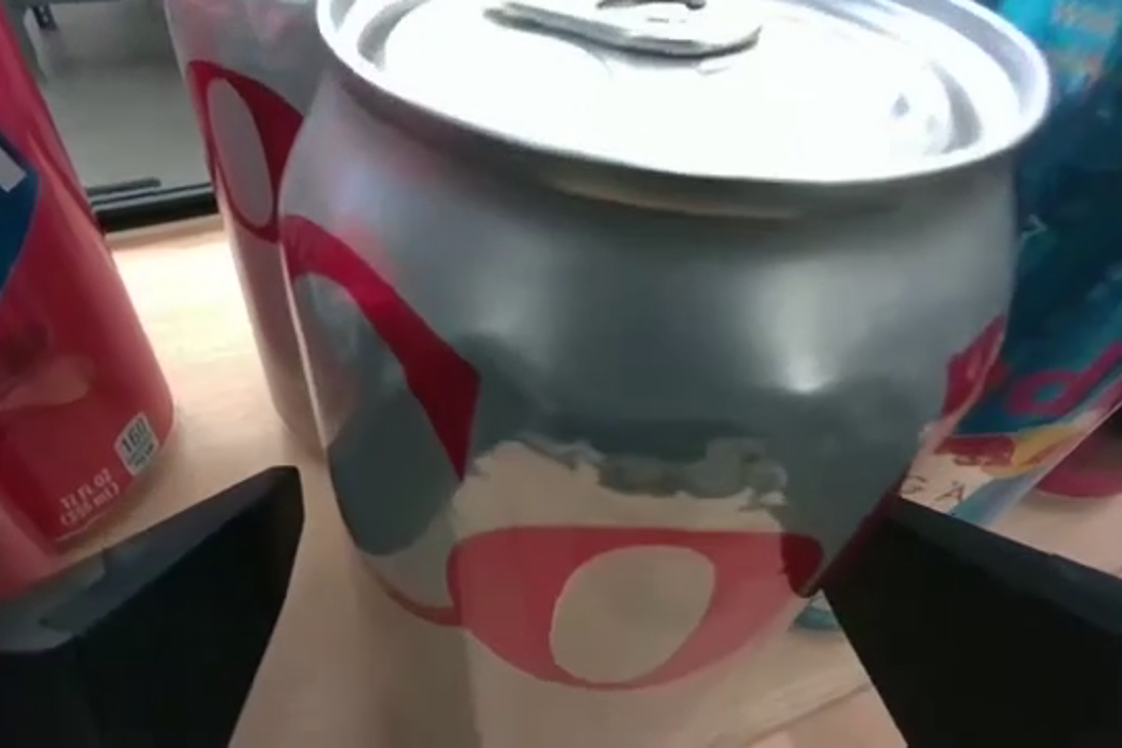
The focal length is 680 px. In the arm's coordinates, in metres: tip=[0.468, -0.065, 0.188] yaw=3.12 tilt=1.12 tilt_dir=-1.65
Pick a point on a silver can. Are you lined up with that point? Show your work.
Silver can: pixel (655, 331)
Spot straight below the gripper: (517, 624)
Gap right in the image ≈ -0.003 m
Gap up in the image ≈ -0.023 m (as if seen from straight overhead; perspective puts the point's pixel above the landing spot)
Image right, in the arm's axes = (cos(yaw), sin(yaw)) = (cos(3.12), sin(3.12)) = (-1.000, 0.022)
Image up, in the arm's axes = (-sin(yaw), cos(yaw)) = (-0.022, -1.000)
Move = gap right * image right + gap up * image up = -0.003 * (-1.000, 0.022) + (-0.023) * (-0.022, -1.000) = (0.004, 0.023) m
Goal = tip + move = (0.468, -0.065) + (0.004, 0.023) = (0.472, -0.042) m
Length of the move = sqrt(0.004^2 + 0.023^2) = 0.023 m
Lined up (within 0.02 m)? 0.023 >= 0.02, so no
